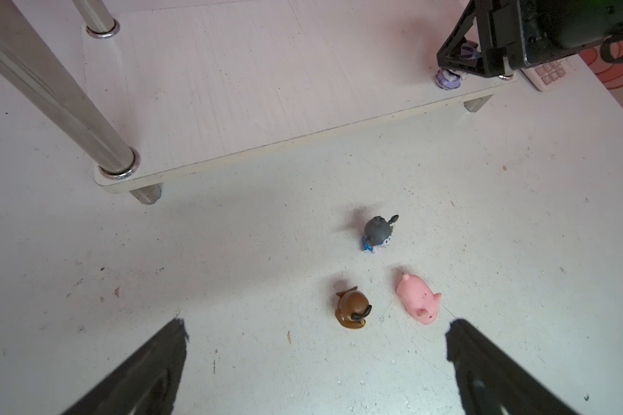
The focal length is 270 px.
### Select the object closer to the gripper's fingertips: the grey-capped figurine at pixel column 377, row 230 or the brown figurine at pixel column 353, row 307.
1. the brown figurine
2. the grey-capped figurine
1. the brown figurine

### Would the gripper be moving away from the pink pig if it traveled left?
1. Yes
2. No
1. Yes

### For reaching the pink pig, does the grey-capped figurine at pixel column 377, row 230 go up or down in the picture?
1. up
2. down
2. down

